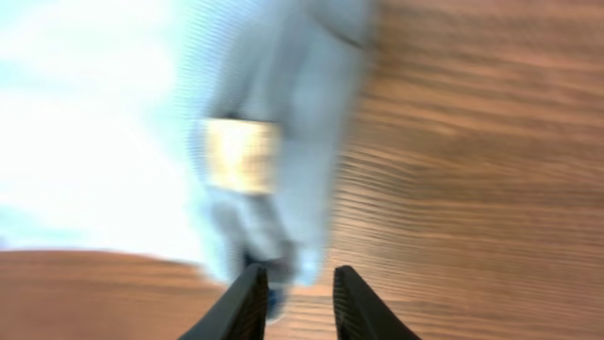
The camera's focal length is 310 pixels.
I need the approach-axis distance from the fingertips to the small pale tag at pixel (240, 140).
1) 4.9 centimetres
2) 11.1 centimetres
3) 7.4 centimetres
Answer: 3
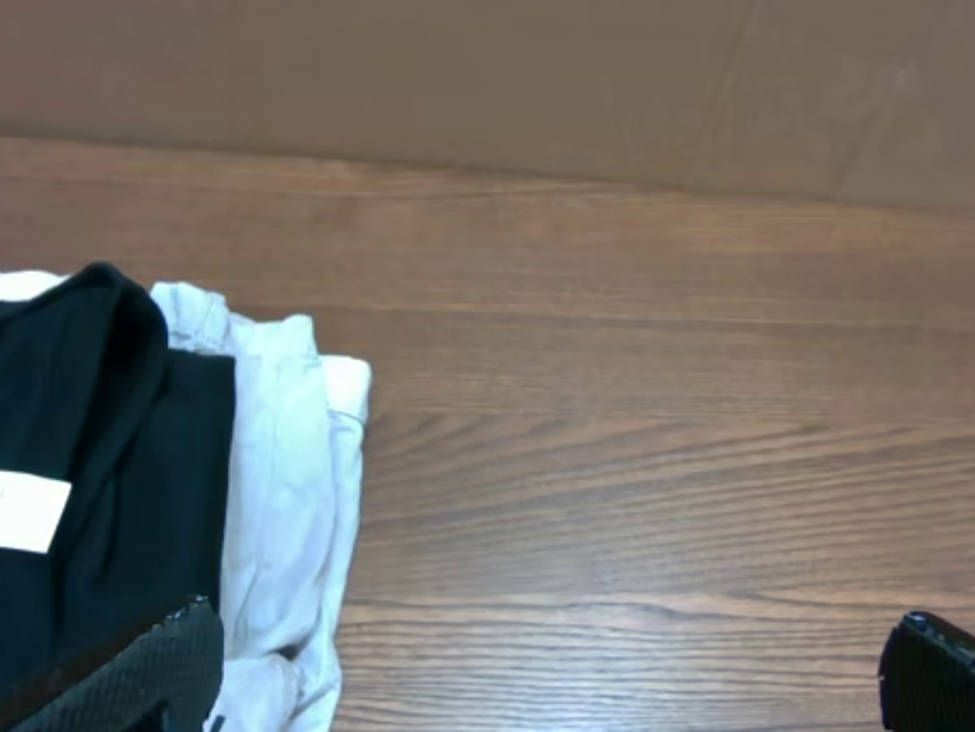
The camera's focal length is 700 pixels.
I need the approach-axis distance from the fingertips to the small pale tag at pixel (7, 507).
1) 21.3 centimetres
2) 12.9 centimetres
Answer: 2
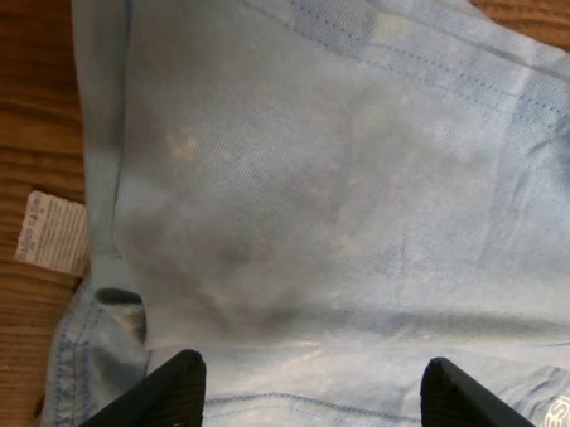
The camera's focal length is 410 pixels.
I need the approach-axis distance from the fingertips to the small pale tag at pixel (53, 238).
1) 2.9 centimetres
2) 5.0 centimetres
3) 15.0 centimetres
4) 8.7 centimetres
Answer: 2
